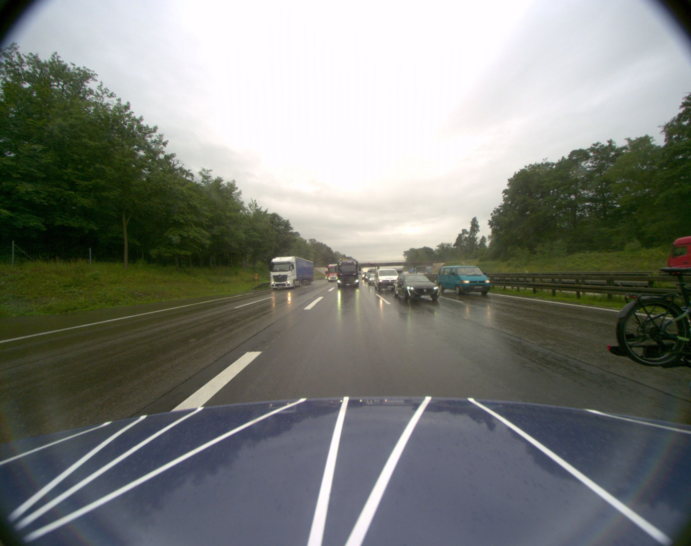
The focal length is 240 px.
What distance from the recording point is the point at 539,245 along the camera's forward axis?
59085 mm

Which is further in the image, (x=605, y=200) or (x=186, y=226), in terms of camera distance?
(x=605, y=200)

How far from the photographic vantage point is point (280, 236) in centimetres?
5535

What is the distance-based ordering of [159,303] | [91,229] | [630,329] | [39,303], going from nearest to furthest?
[630,329] → [39,303] → [159,303] → [91,229]

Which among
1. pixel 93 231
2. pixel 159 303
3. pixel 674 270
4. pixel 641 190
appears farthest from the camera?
pixel 641 190

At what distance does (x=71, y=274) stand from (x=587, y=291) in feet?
95.4

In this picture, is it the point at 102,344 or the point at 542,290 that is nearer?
the point at 102,344

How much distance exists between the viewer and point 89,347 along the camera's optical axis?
631 cm

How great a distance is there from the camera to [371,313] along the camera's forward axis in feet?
32.6

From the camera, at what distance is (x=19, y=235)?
1566cm

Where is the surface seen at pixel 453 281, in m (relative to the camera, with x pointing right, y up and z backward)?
(7.01, -0.40, -15.90)

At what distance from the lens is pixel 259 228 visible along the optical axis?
4605 centimetres

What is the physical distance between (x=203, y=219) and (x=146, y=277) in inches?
409

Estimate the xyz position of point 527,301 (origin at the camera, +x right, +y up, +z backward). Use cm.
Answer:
(887, -129, -1192)

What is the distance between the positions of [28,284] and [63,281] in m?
1.27

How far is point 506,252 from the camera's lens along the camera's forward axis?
70.6 m

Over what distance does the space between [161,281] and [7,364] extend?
1689 cm

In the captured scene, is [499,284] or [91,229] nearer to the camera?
[499,284]

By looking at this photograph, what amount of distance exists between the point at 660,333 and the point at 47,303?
21667 mm

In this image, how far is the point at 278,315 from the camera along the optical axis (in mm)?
10210

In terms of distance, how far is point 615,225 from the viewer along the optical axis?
45.2 metres

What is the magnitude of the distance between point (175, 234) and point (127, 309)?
9937mm

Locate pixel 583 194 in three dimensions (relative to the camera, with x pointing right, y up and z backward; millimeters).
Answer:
(55539, 19015, -56973)
